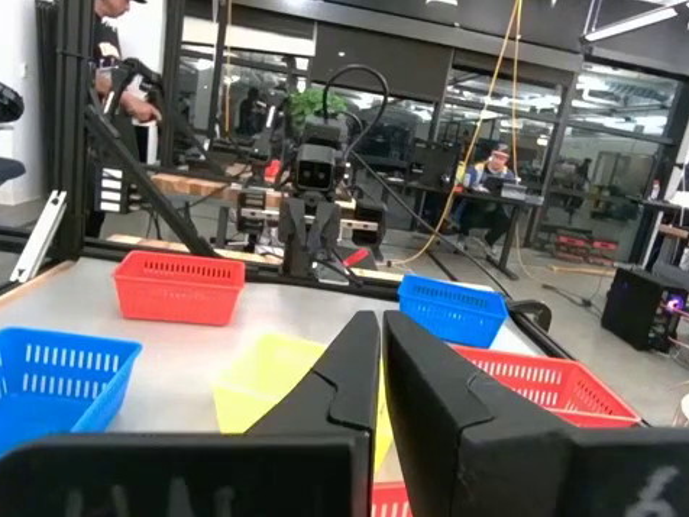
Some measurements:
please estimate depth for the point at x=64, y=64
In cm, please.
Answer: Approx. 64.7 centimeters.
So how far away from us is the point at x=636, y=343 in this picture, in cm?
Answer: Approx. 297.4 centimeters.
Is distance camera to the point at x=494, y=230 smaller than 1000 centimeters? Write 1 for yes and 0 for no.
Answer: 1
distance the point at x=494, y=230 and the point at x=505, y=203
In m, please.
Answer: Approx. 0.373 meters.
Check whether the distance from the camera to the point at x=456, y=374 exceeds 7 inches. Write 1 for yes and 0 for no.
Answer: 0
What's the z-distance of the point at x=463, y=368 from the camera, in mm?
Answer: Approx. 75 millimeters.
